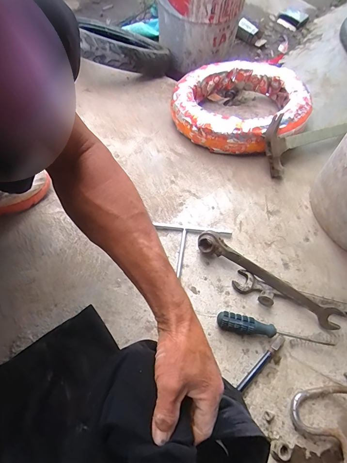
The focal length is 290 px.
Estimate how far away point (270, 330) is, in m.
0.462
